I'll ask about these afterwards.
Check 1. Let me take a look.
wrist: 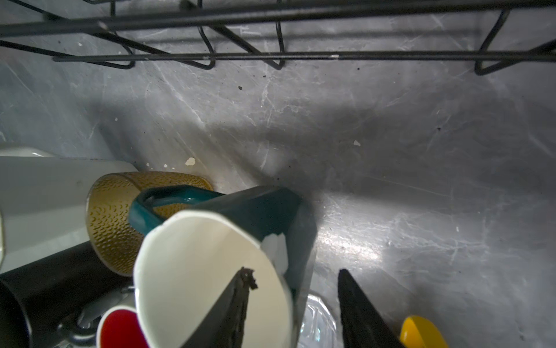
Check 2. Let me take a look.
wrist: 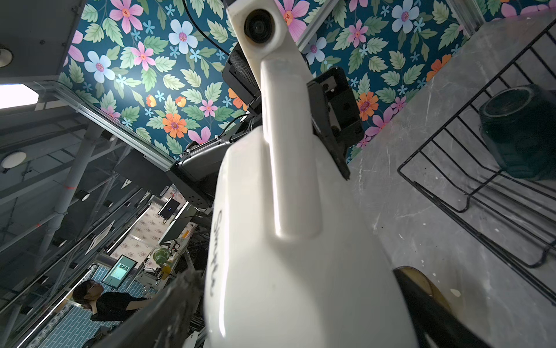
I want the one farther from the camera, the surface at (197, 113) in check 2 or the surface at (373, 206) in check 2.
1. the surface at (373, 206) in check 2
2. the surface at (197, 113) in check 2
2
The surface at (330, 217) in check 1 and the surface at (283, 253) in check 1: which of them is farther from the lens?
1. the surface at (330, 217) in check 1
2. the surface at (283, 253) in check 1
1
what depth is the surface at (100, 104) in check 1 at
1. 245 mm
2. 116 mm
1
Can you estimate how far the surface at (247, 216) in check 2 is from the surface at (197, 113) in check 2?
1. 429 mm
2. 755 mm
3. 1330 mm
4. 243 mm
2
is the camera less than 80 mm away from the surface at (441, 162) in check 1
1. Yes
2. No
2
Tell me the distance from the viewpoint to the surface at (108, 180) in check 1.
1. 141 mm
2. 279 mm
1
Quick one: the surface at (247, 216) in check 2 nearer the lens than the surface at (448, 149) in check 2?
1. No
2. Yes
2
